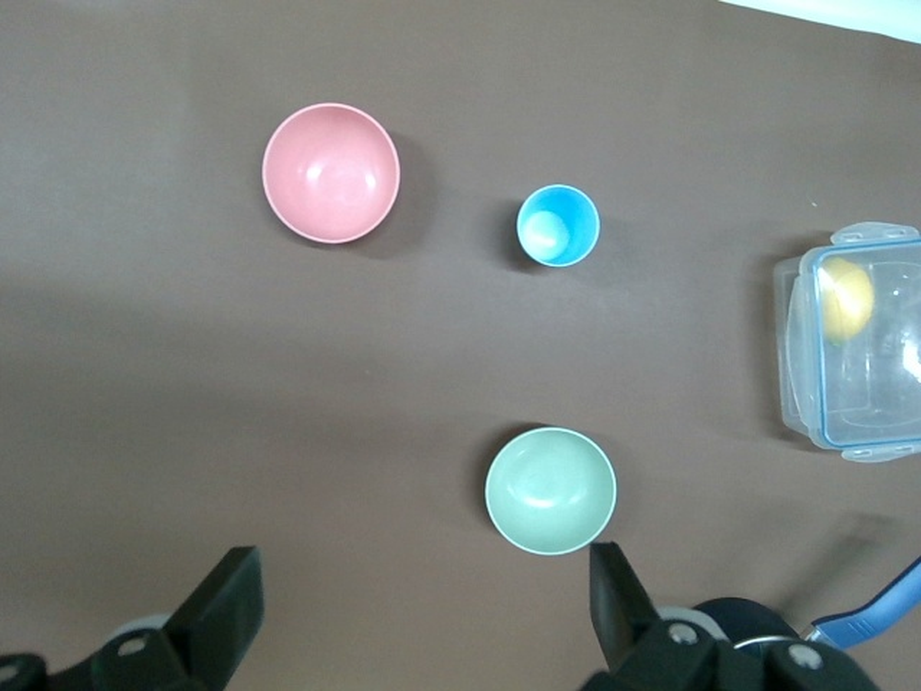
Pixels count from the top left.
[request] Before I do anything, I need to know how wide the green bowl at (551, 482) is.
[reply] 14 centimeters.
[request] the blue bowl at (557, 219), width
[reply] 9 centimeters.
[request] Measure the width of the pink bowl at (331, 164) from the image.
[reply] 14 centimeters.
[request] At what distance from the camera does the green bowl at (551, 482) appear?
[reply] 62 centimeters.
